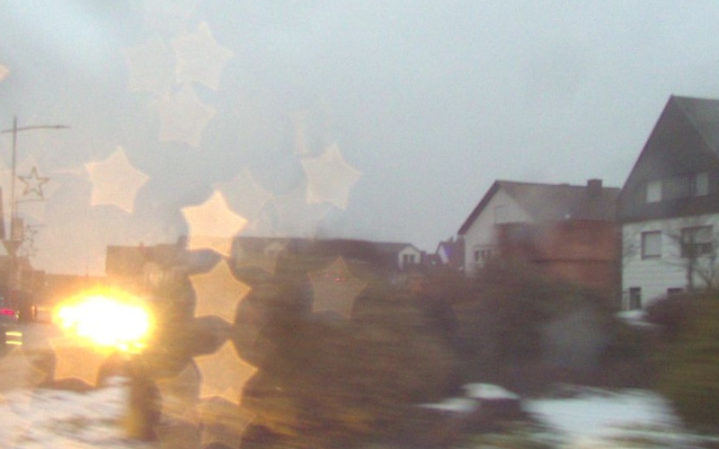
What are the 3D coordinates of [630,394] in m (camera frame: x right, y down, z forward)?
(2.67, 1.66, 9.17)

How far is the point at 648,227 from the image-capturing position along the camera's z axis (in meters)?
51.6

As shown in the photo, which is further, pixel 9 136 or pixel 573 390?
pixel 9 136

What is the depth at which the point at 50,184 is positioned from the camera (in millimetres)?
35793

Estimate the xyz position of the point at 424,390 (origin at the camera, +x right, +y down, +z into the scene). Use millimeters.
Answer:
(494, 1262, 7016)

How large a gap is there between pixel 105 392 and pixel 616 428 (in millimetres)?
5571

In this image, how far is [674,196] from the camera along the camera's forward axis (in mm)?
49964

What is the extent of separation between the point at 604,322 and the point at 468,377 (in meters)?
1.65

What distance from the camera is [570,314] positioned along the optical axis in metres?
9.06

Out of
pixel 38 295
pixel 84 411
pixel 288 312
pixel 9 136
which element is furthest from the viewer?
pixel 38 295

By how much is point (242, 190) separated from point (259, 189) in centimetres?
13

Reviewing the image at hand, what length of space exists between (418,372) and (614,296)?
3443 millimetres

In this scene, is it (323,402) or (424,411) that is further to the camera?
(424,411)

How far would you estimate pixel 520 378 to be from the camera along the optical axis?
8.95 m

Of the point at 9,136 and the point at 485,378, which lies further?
the point at 9,136

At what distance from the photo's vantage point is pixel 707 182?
48581 millimetres

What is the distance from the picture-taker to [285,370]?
608cm

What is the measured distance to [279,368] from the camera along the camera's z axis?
6.11 meters

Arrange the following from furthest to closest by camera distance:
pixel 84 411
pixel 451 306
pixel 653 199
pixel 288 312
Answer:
pixel 653 199, pixel 451 306, pixel 84 411, pixel 288 312

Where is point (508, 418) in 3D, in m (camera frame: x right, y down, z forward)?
(1.07, 1.38, 6.61)

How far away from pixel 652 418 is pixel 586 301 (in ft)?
6.07

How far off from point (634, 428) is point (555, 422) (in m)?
0.55

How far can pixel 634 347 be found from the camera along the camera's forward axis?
949 centimetres
